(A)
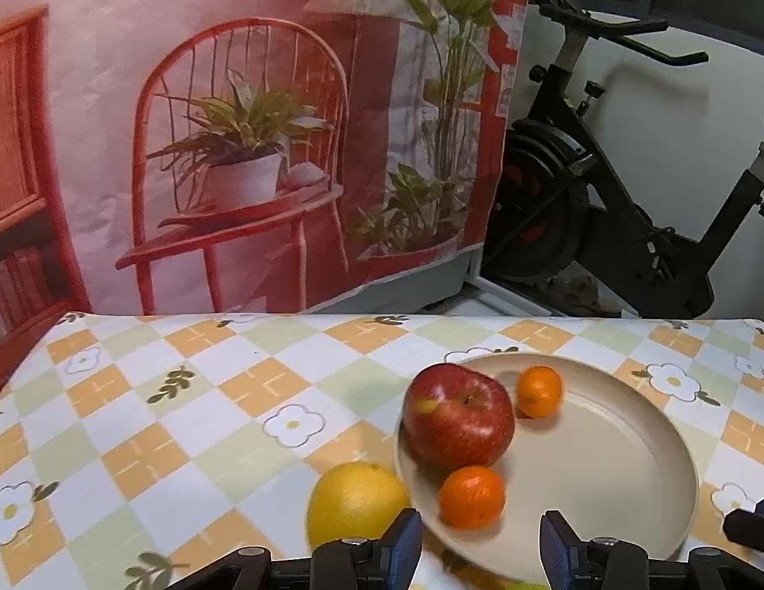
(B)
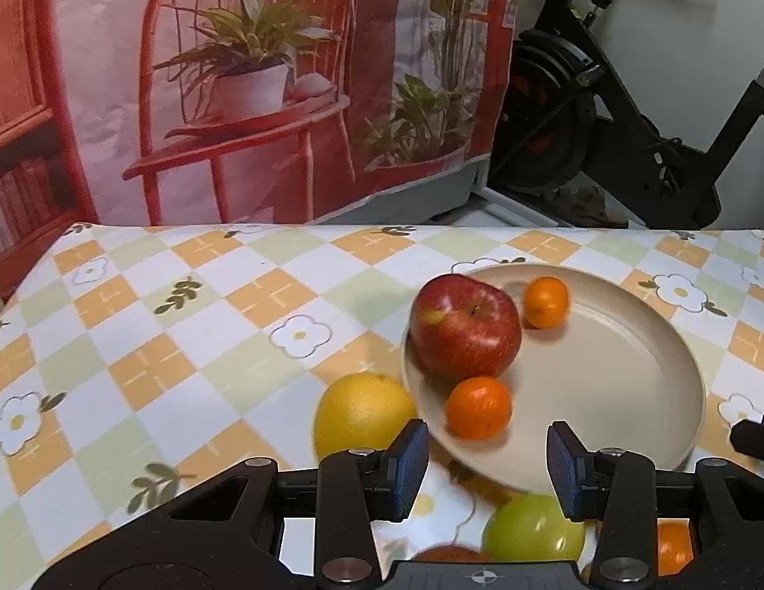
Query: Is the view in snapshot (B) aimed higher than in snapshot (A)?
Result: No
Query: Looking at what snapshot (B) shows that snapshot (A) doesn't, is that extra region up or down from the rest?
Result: Down
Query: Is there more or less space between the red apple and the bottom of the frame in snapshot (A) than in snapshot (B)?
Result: Less
